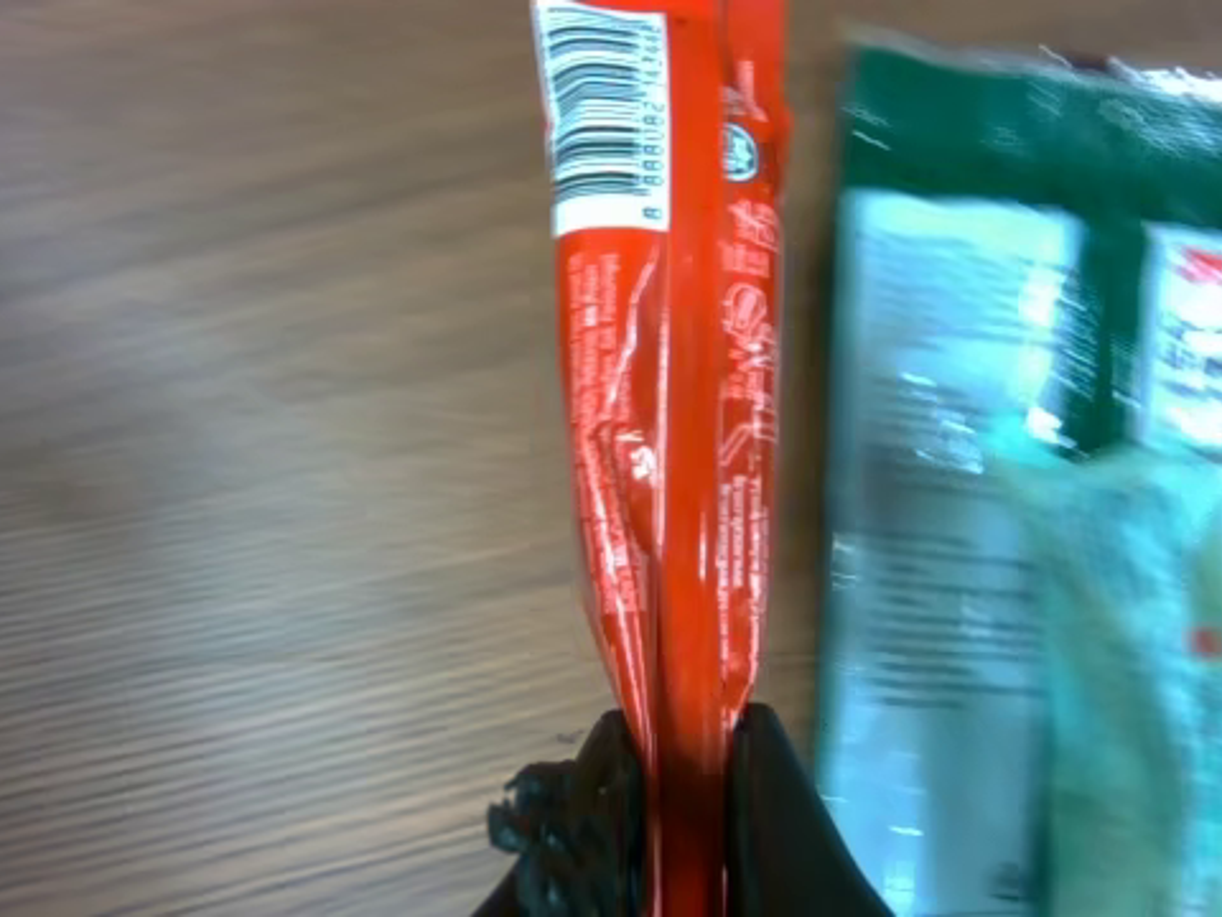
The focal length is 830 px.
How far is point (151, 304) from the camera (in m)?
0.186
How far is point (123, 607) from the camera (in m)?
0.177
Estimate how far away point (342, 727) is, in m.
0.178
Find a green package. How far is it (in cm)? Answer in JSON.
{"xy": [1095, 268], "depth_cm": 19.5}
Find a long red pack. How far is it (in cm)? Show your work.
Position in the image: (660, 67)
Edges: (574, 459), (772, 455)
Size in the image = √((772 - 574)² + (459 - 455)²) = 198 px
Real size ≈ 2.4 cm
Depth = focal length × real size / size in the image = 830 × 2.4 / 198 = 10.1 cm
